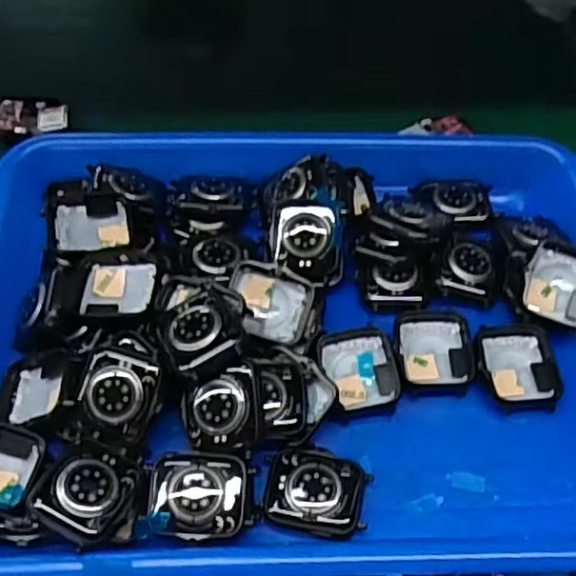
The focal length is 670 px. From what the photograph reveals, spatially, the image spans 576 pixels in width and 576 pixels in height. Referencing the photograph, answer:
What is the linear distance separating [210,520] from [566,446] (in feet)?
0.553

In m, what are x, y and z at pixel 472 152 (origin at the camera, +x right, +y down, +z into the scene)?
(0.111, -0.080, 0.416)

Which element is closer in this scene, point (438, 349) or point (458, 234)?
point (438, 349)

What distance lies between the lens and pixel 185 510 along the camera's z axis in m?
0.267

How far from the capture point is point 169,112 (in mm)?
1295

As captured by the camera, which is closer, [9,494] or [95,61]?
[9,494]

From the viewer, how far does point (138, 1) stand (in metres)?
1.193

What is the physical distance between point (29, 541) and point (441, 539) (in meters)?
0.175

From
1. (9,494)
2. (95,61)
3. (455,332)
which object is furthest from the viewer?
(95,61)

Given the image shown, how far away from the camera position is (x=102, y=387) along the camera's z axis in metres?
0.288

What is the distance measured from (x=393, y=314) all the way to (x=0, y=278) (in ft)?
0.658

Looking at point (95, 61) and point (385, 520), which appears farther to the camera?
point (95, 61)

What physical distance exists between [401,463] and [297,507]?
2.17 inches

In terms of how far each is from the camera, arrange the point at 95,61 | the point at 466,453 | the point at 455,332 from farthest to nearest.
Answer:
the point at 95,61
the point at 455,332
the point at 466,453

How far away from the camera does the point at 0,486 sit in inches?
10.83

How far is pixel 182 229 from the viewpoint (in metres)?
0.375

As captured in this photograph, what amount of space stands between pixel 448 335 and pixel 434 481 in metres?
0.075

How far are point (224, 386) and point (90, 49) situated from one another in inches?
48.25

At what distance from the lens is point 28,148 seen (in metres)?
0.374

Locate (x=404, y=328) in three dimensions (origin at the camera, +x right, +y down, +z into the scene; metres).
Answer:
(0.058, 0.021, 0.339)

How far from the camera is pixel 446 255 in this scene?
1.168 ft

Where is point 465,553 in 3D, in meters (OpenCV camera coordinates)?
(0.076, 0.114, 0.279)

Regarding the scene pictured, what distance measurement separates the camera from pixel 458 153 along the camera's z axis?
420 mm
